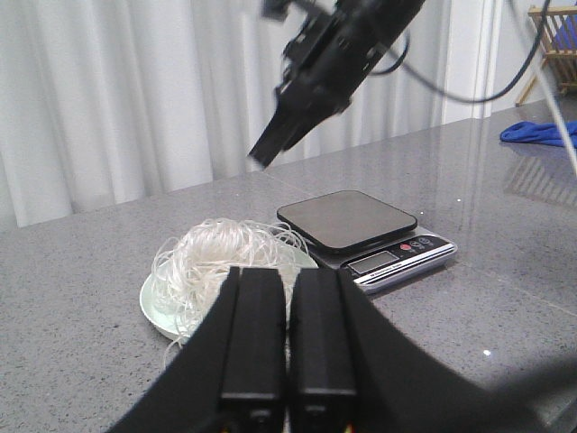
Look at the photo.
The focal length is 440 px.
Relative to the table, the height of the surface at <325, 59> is 9 inches.
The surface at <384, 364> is 8 inches above the table.
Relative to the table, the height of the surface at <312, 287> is 8 inches.
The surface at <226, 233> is 3 inches above the table.
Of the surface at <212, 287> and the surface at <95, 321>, the surface at <212, 287> is higher.
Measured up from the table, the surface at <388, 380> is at 8 inches.
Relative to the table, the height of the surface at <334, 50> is 10 inches.
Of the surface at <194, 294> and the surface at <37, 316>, the surface at <37, 316> is lower.
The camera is 10 inches above the table.
